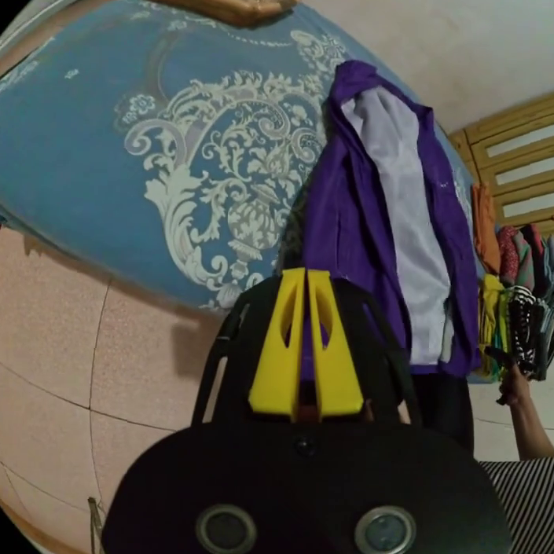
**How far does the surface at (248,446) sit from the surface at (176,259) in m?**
About 0.217 meters

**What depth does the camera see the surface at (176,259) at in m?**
About 0.229 meters

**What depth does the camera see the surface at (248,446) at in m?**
About 0.047 meters

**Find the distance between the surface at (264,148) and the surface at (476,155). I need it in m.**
About 2.580 meters

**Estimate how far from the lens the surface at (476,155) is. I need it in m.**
About 1.446 meters

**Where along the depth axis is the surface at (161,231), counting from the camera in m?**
About 0.221 meters

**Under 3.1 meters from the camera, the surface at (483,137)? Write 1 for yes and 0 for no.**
1

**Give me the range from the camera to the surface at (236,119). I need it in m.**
About 0.273 meters

